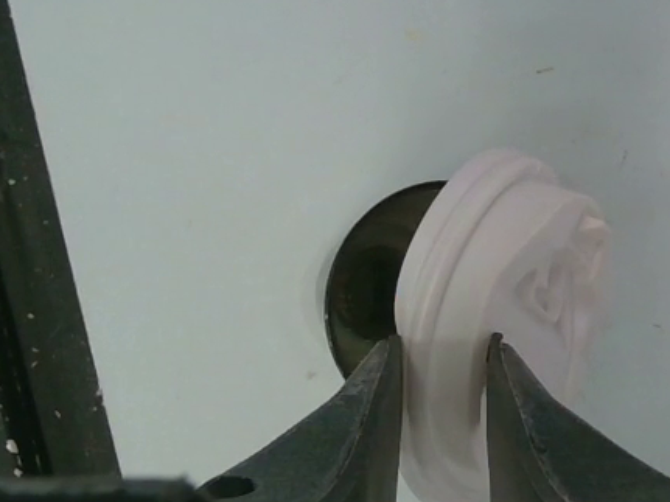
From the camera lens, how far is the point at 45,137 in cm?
29.8

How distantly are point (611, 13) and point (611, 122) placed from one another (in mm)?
59

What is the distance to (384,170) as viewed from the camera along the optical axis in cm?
32.5

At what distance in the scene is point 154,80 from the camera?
30.6cm

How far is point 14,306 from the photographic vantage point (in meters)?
0.299

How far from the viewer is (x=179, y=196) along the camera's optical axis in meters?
0.308

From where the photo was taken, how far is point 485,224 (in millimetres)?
146

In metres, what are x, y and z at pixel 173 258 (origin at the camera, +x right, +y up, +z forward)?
(-0.068, -0.004, 0.308)

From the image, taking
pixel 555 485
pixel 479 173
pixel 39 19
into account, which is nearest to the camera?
pixel 555 485

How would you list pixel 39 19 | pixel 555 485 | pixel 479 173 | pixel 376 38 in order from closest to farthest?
pixel 555 485 → pixel 479 173 → pixel 39 19 → pixel 376 38

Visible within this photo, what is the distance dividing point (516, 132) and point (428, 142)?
0.161 feet

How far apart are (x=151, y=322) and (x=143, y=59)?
112mm

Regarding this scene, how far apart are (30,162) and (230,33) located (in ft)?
0.326

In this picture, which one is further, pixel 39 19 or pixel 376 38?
pixel 376 38

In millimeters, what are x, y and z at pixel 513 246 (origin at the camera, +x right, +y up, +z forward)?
(40, 1, 144)

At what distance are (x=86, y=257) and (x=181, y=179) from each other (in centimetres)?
5.0

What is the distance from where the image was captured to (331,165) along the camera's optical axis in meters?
0.321

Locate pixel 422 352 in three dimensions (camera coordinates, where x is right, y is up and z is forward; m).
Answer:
(0.019, -0.022, 0.143)

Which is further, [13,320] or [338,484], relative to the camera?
[13,320]

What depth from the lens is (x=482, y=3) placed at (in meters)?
0.335

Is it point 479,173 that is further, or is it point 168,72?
point 168,72

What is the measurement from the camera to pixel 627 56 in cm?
35.3

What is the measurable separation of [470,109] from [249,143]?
110 millimetres
